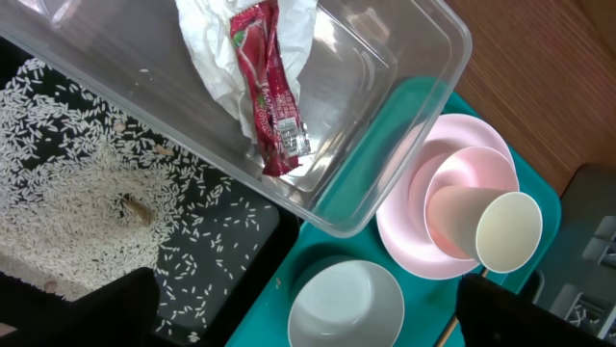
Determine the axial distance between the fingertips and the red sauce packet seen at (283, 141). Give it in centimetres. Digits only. 18.4
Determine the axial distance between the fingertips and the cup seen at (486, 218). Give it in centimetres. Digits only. 15.6
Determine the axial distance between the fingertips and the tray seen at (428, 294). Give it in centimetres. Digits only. 20.6
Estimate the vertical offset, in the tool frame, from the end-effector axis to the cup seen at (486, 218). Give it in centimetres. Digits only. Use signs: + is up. -8.1
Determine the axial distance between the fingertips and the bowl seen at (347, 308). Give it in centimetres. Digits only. 17.4
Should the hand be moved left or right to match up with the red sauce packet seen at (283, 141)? left
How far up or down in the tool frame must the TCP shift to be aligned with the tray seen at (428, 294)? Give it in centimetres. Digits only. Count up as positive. -22.6
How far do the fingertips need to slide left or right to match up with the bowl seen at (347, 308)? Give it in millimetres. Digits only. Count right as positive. 43
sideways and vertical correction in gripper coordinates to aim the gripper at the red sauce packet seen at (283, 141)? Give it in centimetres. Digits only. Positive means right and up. [-2.2, -2.1]
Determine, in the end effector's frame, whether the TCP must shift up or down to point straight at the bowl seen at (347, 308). down
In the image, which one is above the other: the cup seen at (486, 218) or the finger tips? the cup seen at (486, 218)
